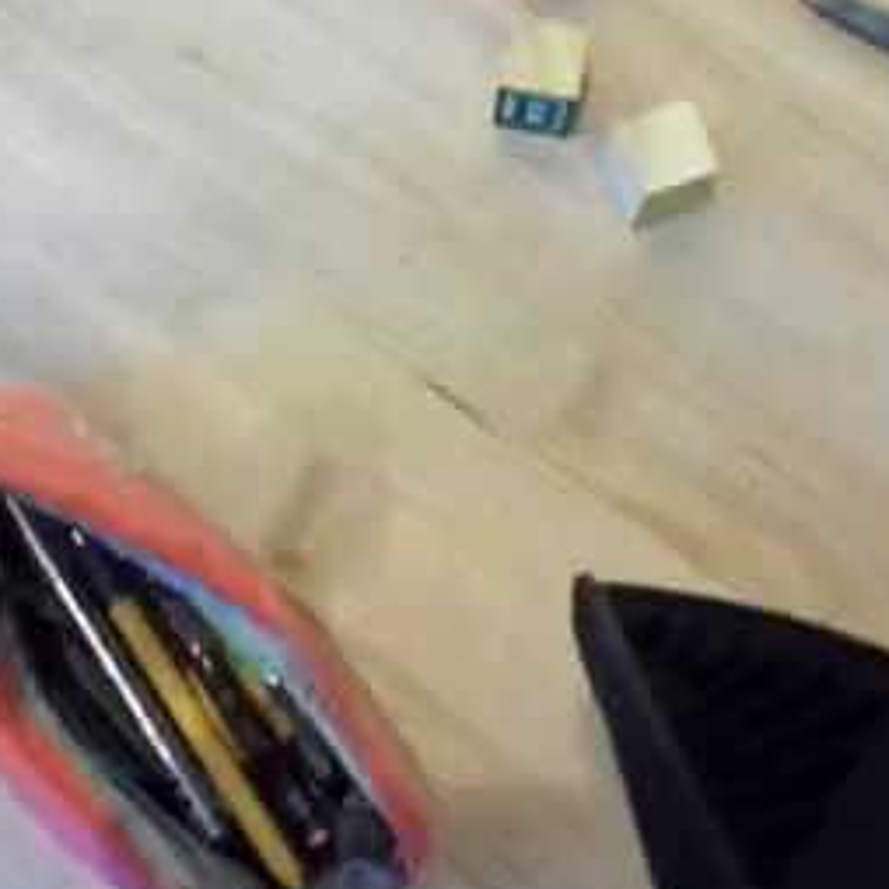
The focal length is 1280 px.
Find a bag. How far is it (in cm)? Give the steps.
Location: (176, 729)
Opposite edges: (15, 786), (248, 553)
Apparent size = sqrt((248 - 15)^2 + (786 - 553)^2) = 330 px
True size ≈ 9.8 cm
Depth = focal length * true size / apparent size = 1280 * 9.8 / 330 = 38.0 cm
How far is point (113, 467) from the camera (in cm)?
41.3
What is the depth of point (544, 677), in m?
0.446
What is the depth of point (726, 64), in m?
0.492
